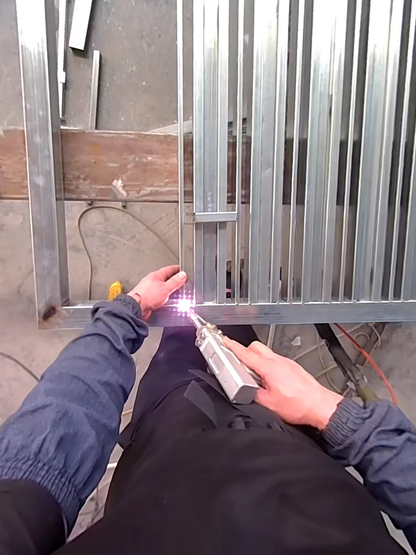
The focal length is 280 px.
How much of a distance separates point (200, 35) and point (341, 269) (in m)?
0.570

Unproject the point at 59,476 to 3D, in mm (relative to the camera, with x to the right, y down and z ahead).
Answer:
(-148, 195, 288)

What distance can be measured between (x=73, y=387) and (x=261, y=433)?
236 millimetres

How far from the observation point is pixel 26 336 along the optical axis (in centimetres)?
130.5

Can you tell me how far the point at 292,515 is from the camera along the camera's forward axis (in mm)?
255

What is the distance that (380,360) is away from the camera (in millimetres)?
1492

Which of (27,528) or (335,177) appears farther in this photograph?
(335,177)

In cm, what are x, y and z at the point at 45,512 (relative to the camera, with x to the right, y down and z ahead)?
(-14.4, 20.4, 25.8)

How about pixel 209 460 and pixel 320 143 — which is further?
pixel 320 143

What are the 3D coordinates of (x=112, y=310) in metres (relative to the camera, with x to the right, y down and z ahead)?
(-0.159, 0.051, 0.457)

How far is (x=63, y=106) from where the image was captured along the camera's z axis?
3.570ft

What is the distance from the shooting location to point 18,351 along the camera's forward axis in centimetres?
130.3

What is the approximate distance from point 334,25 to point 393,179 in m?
0.340

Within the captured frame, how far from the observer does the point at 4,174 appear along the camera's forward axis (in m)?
0.550

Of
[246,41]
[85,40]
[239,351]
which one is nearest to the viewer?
[239,351]

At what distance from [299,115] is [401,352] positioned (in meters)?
1.435

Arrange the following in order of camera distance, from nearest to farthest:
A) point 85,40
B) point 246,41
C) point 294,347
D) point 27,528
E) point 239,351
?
point 27,528 → point 239,351 → point 246,41 → point 85,40 → point 294,347

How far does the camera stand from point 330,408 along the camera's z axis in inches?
15.48

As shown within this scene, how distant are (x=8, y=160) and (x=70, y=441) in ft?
1.821

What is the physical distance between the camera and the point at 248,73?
0.521 metres

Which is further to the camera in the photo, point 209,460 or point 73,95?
point 73,95

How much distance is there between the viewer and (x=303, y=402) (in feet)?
1.309

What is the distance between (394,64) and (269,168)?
0.331m
